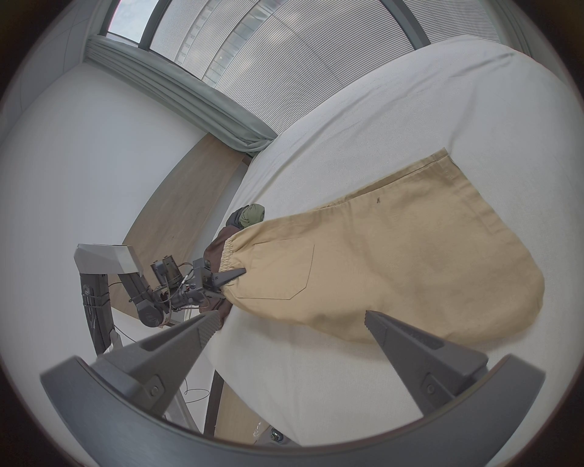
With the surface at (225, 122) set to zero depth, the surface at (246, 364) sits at -76 cm.
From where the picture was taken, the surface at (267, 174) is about 77 cm away.
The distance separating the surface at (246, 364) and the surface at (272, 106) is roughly 151 cm.
